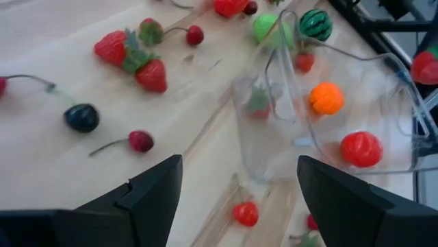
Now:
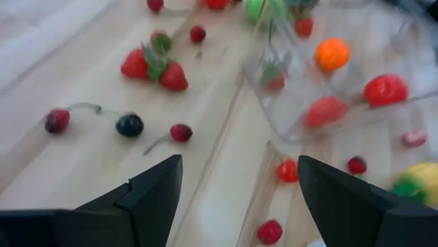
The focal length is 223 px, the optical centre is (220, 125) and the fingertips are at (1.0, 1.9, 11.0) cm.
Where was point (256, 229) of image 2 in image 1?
out of view
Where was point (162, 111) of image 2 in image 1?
[127, 111]
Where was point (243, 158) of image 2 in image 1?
[203, 187]
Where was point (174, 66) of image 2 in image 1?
[155, 64]
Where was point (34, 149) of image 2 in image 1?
out of view
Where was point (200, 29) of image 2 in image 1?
[199, 31]
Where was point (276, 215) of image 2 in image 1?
out of view
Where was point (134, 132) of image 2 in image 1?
[85, 127]
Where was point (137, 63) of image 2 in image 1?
[114, 48]
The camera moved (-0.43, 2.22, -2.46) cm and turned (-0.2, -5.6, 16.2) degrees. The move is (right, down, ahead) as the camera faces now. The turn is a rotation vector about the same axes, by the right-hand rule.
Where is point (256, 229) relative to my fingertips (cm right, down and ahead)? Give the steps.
In image 1: out of view, so can't triangulate
Depth ≈ 20.7 cm
Right of the camera = (x - centre x) · depth / focal length = (256 - 220) · 20.7 / 223 = 3.3 cm
Down from the camera = (y - centre y) · depth / focal length = (229 - 125) · 20.7 / 223 = 9.7 cm
Offset = (right, down, depth) - fingertips = (3.3, 9.7, 20.7) - (1.0, 1.9, 11.0) = (2.3, 7.8, 9.7) cm
Between the fingers? no
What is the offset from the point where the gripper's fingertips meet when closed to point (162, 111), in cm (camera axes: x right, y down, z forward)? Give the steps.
In image 1: (127, 111)
Lens distortion: small
Without the rotation = (127, 111) rotated by (0.2, 5.6, -16.2) degrees = (151, 133)
Parallax in y = 133 - 111 = 22 px
Pixels from centre = 133 - 125 = 8 px
Depth = (focal length · move down - pixels from centre · move ahead) / parallax = (223 · 2.22 - 8 · (-2.46)) / 22 = (495.06 - (-19.68)) / 22 = 514.74 / 22 = 23.4 cm
Right of the camera = (x - centre x) · depth / focal length = (162 - 220) · 23.4 / 223 = -6.1 cm
Down from the camera = (y - centre y) · depth / focal length = (111 - 125) · 23.4 / 223 = -1.5 cm
Offset = (right, down, depth) - fingertips = (-6.1, -1.5, 23.4) - (1.0, 1.9, 11.0) = (-7.1, -3.4, 12.4) cm
Between the fingers? no
